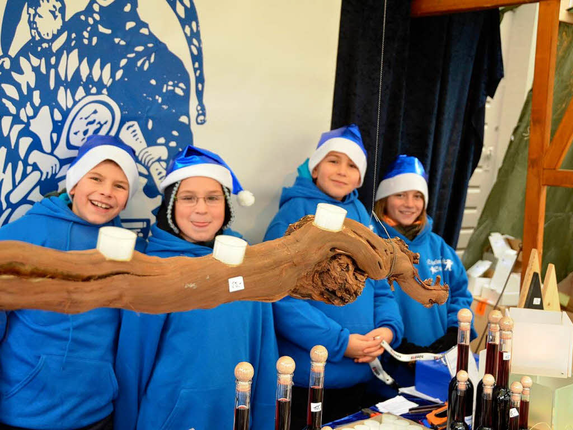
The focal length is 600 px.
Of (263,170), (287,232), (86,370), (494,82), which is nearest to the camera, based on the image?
(287,232)

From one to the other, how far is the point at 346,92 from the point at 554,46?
0.90 metres

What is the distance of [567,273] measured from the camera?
3104 millimetres

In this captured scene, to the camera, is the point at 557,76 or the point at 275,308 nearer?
the point at 275,308

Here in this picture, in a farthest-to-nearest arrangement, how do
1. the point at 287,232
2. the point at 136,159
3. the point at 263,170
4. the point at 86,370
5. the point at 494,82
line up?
the point at 494,82 → the point at 263,170 → the point at 136,159 → the point at 86,370 → the point at 287,232

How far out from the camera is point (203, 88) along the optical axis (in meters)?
2.33

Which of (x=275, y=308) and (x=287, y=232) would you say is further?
(x=275, y=308)

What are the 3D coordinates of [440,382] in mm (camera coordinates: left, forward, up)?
(-490, 1913, -531)

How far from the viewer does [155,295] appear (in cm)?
78

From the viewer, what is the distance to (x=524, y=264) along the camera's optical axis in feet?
8.41

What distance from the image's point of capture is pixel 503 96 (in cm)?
421

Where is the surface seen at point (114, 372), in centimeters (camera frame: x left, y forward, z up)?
(51, 180, -47)

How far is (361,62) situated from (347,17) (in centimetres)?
21

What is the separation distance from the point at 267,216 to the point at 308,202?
30 cm

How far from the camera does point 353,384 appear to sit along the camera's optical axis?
2.26 meters

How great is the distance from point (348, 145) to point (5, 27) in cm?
127

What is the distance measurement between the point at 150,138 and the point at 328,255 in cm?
140

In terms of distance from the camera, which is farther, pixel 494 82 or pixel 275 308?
pixel 494 82

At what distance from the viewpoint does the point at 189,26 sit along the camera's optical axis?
7.34 ft

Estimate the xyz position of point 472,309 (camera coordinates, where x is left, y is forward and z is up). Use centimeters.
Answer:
(-108, 350, -55)

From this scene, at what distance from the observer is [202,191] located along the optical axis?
1.91m

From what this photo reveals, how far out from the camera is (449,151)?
3.24 meters

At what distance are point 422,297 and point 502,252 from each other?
260 centimetres
